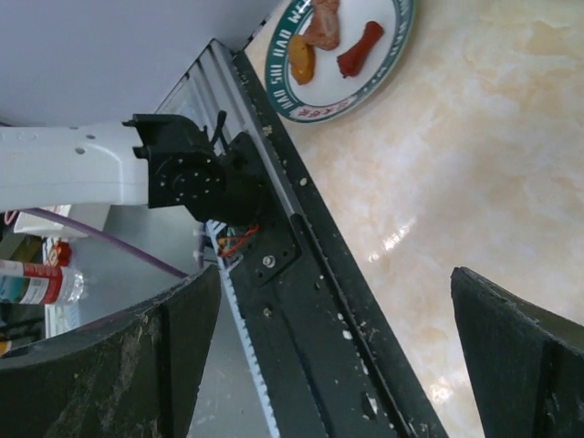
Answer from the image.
Tell me the gap between the fingertips and the food located at (352, 58).
about 31.7 centimeters
Tell me the gap between the fingertips and the plate located at (312, 102).
about 33.4 centimeters
